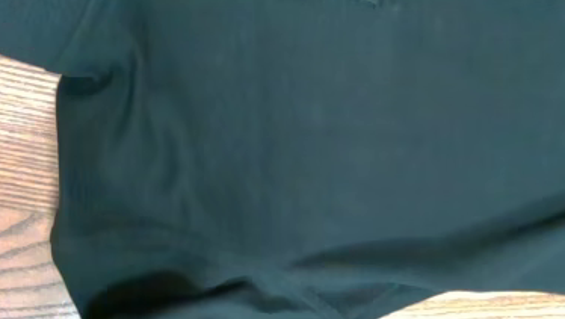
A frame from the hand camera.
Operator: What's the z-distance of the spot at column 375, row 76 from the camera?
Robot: 293 mm
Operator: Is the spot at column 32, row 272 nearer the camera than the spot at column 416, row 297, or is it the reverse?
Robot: The spot at column 32, row 272
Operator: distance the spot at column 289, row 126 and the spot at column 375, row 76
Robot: 59 mm
